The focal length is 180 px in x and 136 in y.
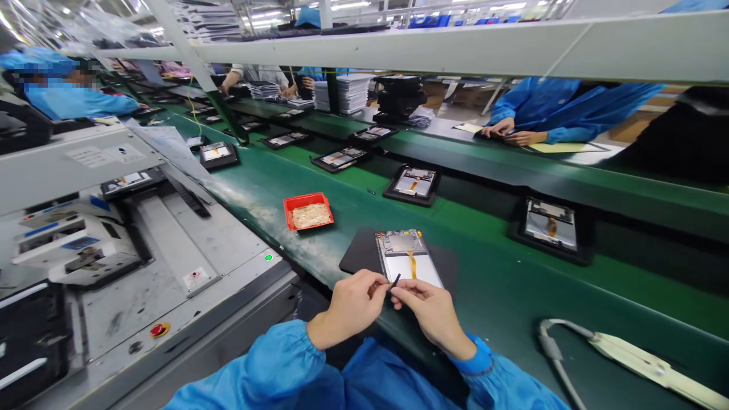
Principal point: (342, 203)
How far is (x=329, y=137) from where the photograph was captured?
975 mm

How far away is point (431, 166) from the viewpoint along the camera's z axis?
2.354 feet

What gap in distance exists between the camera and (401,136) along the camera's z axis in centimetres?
95.9

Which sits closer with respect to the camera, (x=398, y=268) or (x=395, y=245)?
(x=398, y=268)

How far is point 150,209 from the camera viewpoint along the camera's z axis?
0.705 metres

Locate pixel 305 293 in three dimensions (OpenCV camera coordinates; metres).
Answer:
(-0.124, 0.402, 0.605)

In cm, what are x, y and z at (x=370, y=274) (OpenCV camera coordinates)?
(4.7, 15.8, 30.4)

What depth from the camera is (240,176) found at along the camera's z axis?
756mm

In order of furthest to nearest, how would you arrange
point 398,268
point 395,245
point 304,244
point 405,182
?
point 405,182 → point 304,244 → point 395,245 → point 398,268

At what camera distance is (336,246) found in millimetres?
482

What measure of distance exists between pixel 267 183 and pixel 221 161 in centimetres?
34.2

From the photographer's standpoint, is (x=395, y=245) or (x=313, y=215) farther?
(x=313, y=215)

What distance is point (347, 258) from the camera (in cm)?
43.4

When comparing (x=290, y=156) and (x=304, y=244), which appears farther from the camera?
(x=290, y=156)

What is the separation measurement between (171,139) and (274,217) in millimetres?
384

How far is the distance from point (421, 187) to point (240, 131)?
93.2cm

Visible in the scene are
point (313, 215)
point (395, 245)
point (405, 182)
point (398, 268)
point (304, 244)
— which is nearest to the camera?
point (398, 268)

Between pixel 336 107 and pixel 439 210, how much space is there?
3.803 feet

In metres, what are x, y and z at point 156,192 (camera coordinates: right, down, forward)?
(-0.799, -0.065, 0.776)

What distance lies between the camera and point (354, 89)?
1.122 m

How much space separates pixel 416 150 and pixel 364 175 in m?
0.343

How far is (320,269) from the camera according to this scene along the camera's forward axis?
1.429 ft

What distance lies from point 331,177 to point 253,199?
0.999 ft
